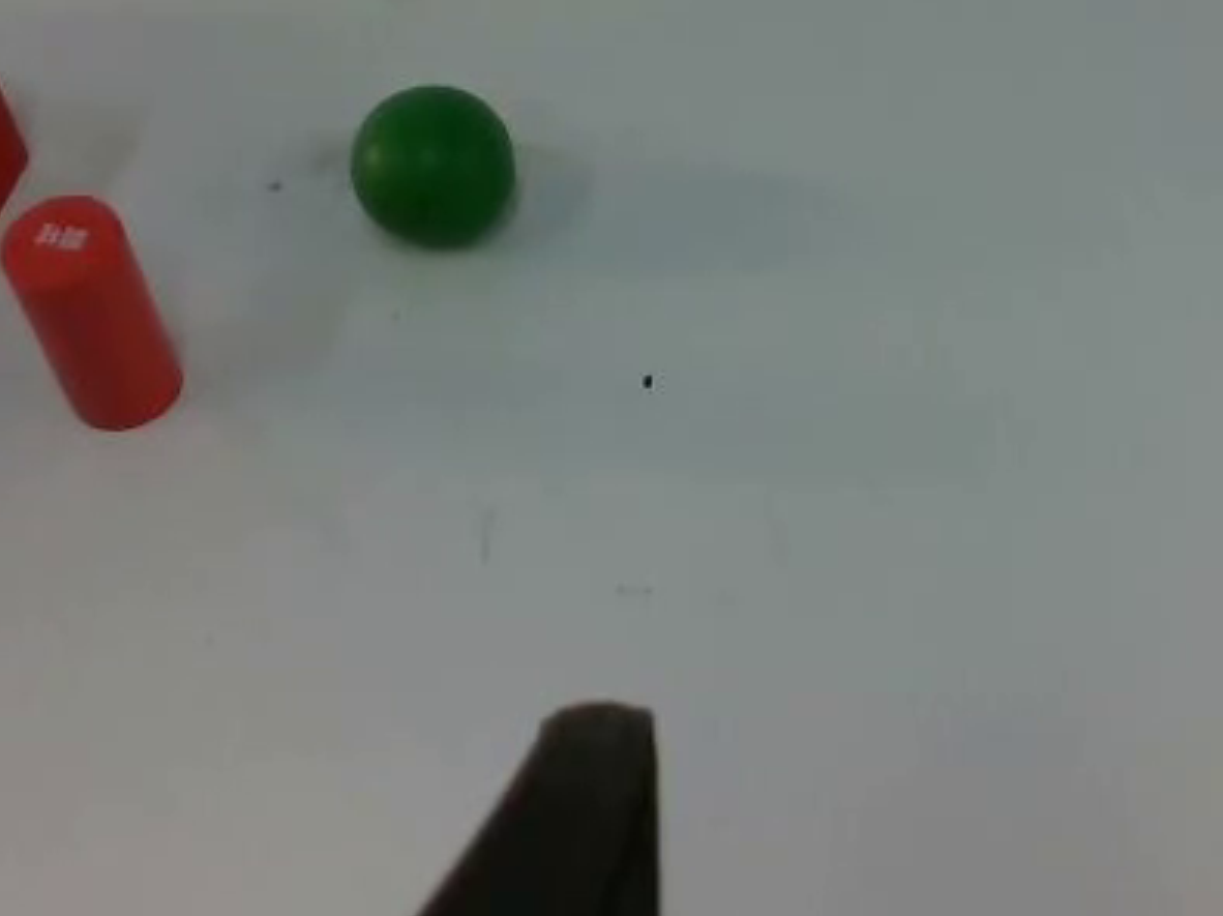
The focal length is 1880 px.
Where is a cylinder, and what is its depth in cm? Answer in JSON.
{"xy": [66, 253], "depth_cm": 45.4}
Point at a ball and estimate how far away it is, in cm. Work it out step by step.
Pixel: (433, 147)
Endpoints: (352, 167), (513, 167)
Size in pixels = 513 - 352 = 161 px
Actual size ≈ 4.3 cm
Distance from the camera = focal length * actual size / size in pixels = 1880 * 4.3 / 161 = 50.2 cm
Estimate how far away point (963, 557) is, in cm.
46.4
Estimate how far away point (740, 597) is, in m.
0.458
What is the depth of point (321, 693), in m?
0.445
